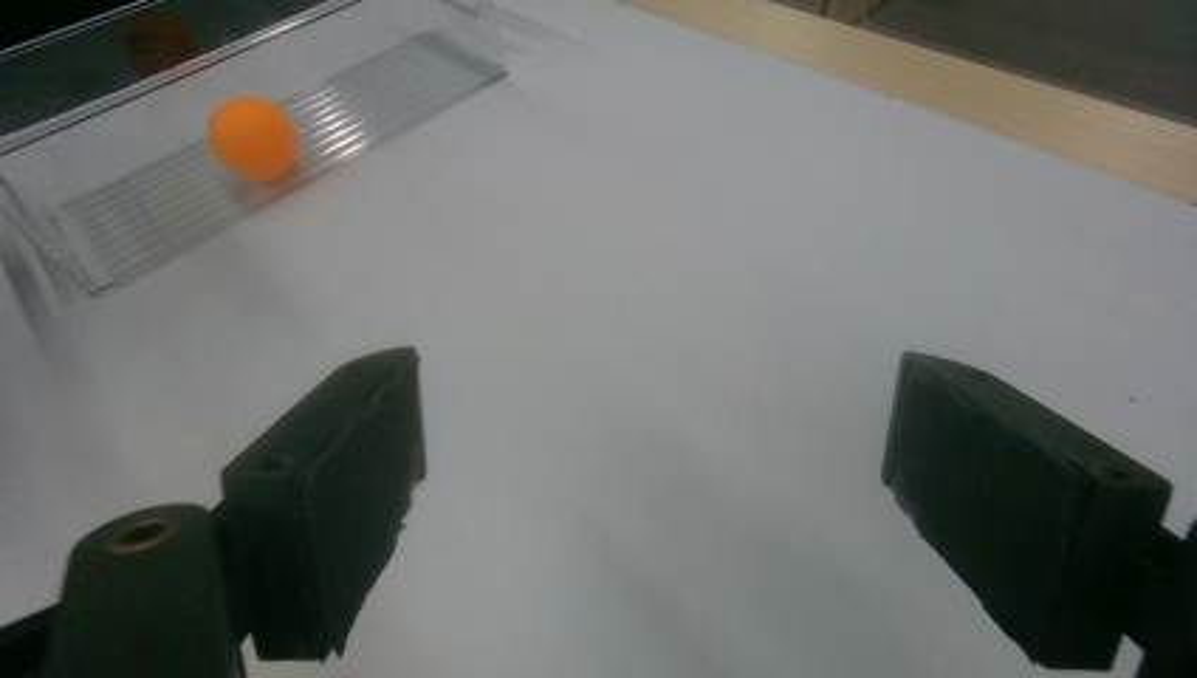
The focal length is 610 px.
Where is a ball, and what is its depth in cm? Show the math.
Position in the image: (252, 137)
Edges: (252, 97), (252, 182)
Span in the image = 182 − 97 = 85 px
True span ≈ 4.1 cm
Distance from the camera = focal length × true span / span in the image = 610 × 4.1 / 85 = 29.4 cm
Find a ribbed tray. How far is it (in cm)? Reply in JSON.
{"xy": [396, 86], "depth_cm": 37.2}
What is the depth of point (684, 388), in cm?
22.2
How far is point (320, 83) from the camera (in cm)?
38.4
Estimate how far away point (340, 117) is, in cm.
35.7
